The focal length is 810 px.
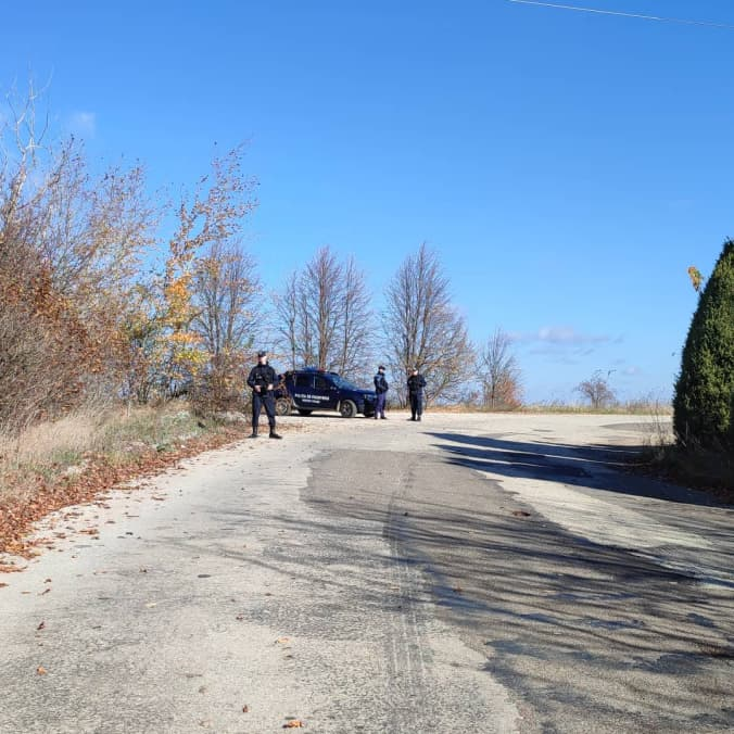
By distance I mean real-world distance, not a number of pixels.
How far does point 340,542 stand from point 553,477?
7141 mm

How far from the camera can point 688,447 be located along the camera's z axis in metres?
14.7

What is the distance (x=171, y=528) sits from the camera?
327 inches

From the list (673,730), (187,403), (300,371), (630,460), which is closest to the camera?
(673,730)

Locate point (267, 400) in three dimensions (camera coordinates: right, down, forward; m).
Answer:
(-2.39, 0.80, 19.38)

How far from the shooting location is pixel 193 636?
4832 mm

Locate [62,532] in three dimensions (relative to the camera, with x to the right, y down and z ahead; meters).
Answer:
(-3.05, 1.66, 8.06)

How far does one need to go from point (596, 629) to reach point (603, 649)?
1.33 ft

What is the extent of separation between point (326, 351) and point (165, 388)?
93.7 ft

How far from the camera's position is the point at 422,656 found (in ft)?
14.8

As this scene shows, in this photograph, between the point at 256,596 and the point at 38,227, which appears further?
the point at 38,227

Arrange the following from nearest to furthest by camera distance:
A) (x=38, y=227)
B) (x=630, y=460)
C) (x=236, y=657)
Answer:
(x=236, y=657) → (x=38, y=227) → (x=630, y=460)

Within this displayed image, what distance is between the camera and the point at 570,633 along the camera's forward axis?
16.2 ft

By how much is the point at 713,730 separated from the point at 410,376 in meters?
26.5

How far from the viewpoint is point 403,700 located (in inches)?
153

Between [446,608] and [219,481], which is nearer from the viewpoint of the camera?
[446,608]

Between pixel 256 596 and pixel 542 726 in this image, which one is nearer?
pixel 542 726

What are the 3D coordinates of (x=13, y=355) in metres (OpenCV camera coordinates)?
(-5.25, -0.17, 11.98)

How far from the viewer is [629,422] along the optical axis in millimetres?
33125

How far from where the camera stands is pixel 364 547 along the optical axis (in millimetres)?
7379

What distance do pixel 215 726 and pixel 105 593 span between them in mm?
2556

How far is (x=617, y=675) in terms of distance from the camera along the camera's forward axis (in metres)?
4.23

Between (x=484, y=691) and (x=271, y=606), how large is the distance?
1.93m
